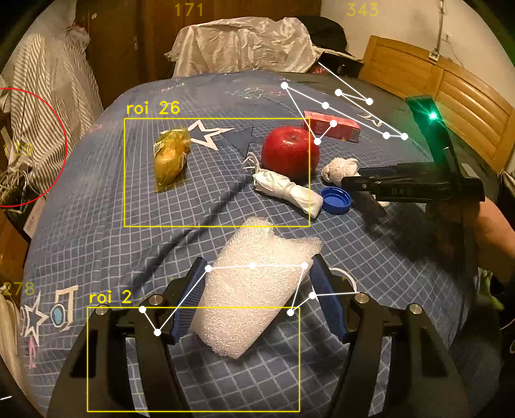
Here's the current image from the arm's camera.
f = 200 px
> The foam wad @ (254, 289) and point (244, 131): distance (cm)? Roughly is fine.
My estimate is 31 centimeters.
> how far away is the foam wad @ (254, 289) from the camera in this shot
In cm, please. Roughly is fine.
Roughly 11 centimeters.
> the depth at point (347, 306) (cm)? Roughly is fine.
Estimated at 7 centimeters.
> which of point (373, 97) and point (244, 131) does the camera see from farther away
I think point (373, 97).
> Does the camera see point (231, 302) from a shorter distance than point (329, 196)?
Yes.
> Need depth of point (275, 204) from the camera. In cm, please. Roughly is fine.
It's about 21 centimeters away.
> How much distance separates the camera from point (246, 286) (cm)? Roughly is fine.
11 centimeters or so.
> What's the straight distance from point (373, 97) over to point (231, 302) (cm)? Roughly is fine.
~119 centimeters
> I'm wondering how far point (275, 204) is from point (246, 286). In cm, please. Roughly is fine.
That's roughly 11 centimeters.
